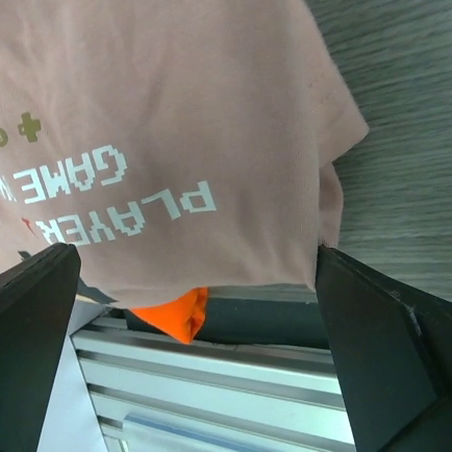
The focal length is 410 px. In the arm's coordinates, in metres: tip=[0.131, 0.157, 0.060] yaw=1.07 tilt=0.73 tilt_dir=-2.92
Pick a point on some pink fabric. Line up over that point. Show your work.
Pink fabric: pixel (177, 77)
Where the gripper would land: (195, 254)
Error right in the image ~ -0.001 m
Error up in the image ~ 0.062 m
Image right, in the arm's axes = (cos(yaw), sin(yaw)) = (cos(1.07), sin(1.07)) = (0.480, 0.877)
Image up, in the arm's axes = (-sin(yaw), cos(yaw)) = (-0.877, 0.480)
Move = error right * image right + error up * image up = -0.001 * (0.480, 0.877) + 0.062 * (-0.877, 0.480) = (-0.055, 0.029) m
Target = tip + move = (0.131, 0.157) + (-0.055, 0.029) = (0.076, 0.186) m
Distance to move = sqrt((-0.055)**2 + 0.029**2) = 0.062 m
Lined up already (within 0.02 m)? 0.062 >= 0.02, so no
